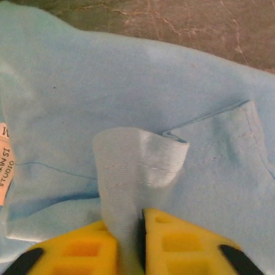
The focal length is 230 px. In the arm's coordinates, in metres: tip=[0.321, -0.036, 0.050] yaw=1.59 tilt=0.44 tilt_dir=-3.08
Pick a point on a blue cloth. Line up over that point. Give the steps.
Blue cloth: pixel (137, 160)
Where the gripper would land: (131, 221)
Offset right in the picture: about 0.002 m
Offset up in the picture: about 0.024 m
Picture right, in the arm's axes = (cos(yaw), sin(yaw)) = (cos(1.59), sin(1.59)) = (-0.019, 1.000)
Picture up, in the arm's axes = (-sin(yaw), cos(yaw)) = (-1.000, -0.019)
Move = offset right * picture right + offset up * picture up = 0.002 * (-0.019, 1.000) + 0.024 * (-1.000, -0.019) = (-0.024, 0.002) m
Target = tip + move = (0.321, -0.036) + (-0.024, 0.002) = (0.297, -0.034) m
Distance to move = sqrt((-0.024)^2 + 0.002^2) = 0.024 m
Lined up before the move (within 0.02 m)? 0.024 >= 0.02, so no
